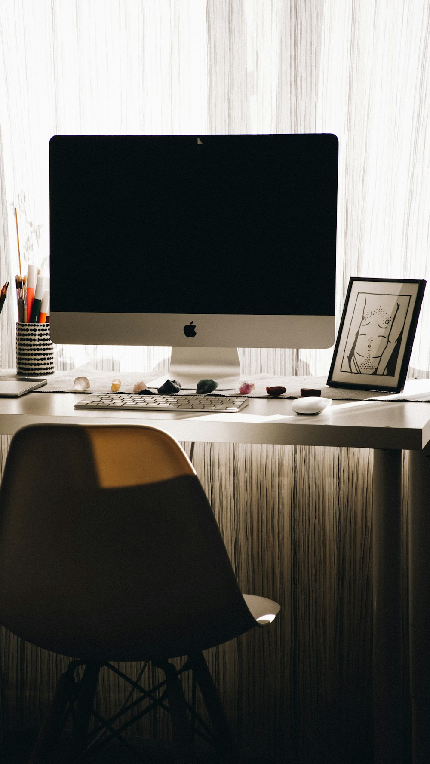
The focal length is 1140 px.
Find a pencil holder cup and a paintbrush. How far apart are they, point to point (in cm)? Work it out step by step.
Pencil holder cup: pixel (34, 350), depth ≈ 280.0 cm
Paintbrush: pixel (20, 298), depth ≈ 279.2 cm
Difference in the image plane ≈ 13.2 cm
Depth difference = 280.0 − 279.2 = 0.8 cm
Distance = √(difference in the image plane² + depth difference²) = √(13.2² + 0.8²) = 13.2 cm
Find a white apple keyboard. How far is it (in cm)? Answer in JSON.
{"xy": [161, 403], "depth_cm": 242.4}
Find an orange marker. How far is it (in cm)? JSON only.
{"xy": [30, 288], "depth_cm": 279.6}
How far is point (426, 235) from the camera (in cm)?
287.3
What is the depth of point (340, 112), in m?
2.89
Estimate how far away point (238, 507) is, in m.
3.05
